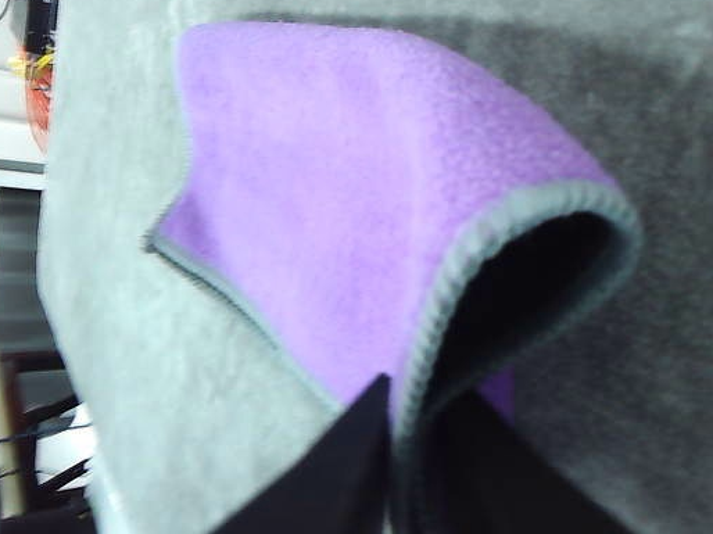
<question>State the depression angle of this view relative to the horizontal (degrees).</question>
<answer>33</answer>
